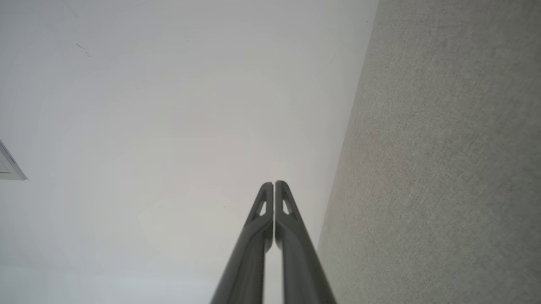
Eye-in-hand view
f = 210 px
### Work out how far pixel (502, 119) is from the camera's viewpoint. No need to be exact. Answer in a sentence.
The depth at pixel (502, 119) is 12cm.

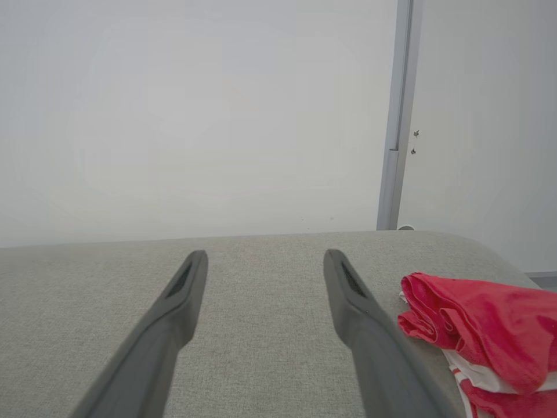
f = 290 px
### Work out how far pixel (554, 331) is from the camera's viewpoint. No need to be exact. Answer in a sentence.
The depth at pixel (554, 331) is 22cm.

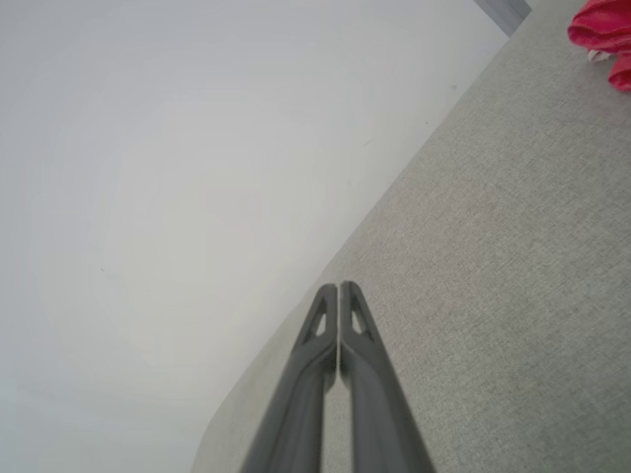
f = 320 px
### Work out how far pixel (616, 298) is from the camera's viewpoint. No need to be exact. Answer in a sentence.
The depth at pixel (616, 298) is 14cm.

